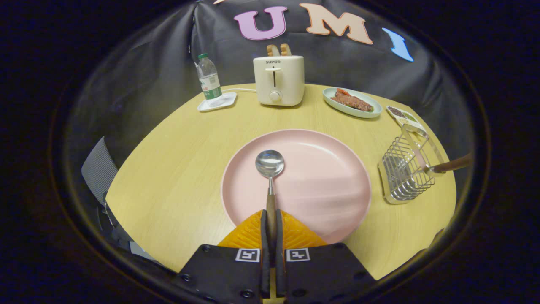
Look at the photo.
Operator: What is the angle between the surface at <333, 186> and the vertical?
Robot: 87 degrees.
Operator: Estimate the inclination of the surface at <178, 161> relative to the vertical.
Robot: 90 degrees.
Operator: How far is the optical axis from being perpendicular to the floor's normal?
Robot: 47 degrees.
